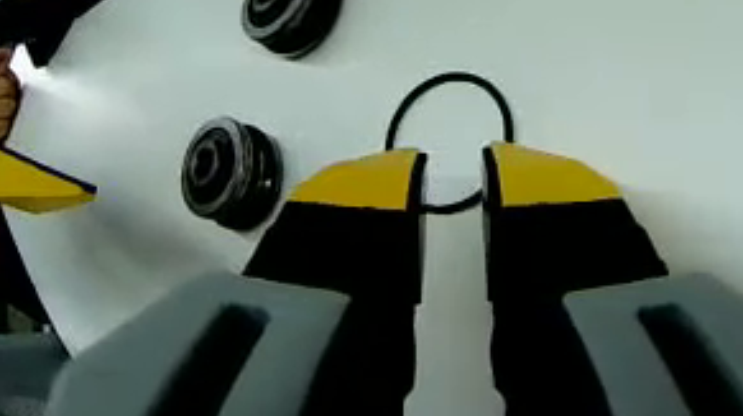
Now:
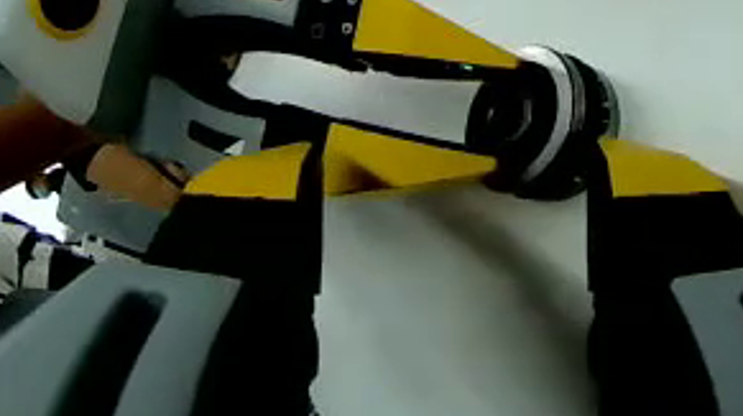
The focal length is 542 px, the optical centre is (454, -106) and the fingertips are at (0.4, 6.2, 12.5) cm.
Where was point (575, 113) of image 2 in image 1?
[245, 165]
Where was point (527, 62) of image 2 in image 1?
[216, 127]
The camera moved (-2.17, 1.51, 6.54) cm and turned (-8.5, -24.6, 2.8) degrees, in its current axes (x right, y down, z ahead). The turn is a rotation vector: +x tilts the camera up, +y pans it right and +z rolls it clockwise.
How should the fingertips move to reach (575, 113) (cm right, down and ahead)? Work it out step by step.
Same point in image 1: (245, 165)
Lens distortion: too large to triangulate
Estimated depth ~ 12.0 cm
Right of the camera ~ 2.9 cm
Down from the camera ~ 5.2 cm
From the fingertips = (right, down, depth) - fingertips = (2.9, 5.2, 12.0) - (0.4, 6.2, 12.5) = (2.5, -1.0, -0.5) cm
Between the fingers? maybe
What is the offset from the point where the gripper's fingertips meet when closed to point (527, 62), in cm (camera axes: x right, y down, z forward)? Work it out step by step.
Same point in image 1: (216, 127)
Lens distortion: too large to triangulate
Estimated depth ~ 13.7 cm
Right of the camera ~ 1.9 cm
Down from the camera ~ 4.4 cm
From the fingertips = (right, down, depth) - fingertips = (1.9, 4.4, 13.7) - (0.4, 6.2, 12.5) = (1.5, -1.8, 1.2) cm
Between the fingers? maybe
